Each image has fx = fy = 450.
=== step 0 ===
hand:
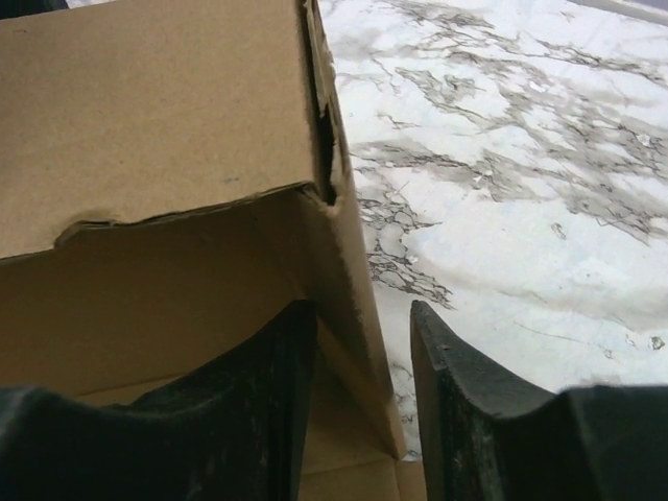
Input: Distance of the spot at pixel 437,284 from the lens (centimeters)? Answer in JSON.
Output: {"result_cm": 24.9}
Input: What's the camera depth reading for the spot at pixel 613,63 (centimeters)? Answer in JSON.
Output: {"result_cm": 33.5}
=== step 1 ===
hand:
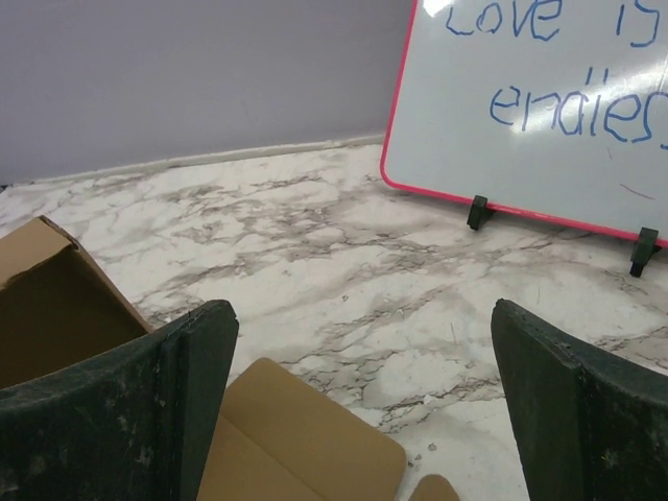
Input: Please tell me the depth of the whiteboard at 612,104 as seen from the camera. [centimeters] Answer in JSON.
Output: {"result_cm": 37.4}
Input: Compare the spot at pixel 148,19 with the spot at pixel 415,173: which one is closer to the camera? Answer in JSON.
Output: {"result": "spot at pixel 415,173"}
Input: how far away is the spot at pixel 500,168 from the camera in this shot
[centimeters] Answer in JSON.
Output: {"result_cm": 43.6}
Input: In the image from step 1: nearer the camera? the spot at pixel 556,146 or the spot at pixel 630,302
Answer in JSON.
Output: {"result": "spot at pixel 630,302"}
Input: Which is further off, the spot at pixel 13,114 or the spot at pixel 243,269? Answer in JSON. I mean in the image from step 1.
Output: {"result": "spot at pixel 13,114"}
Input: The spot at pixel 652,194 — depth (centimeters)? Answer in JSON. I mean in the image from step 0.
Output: {"result_cm": 25.9}
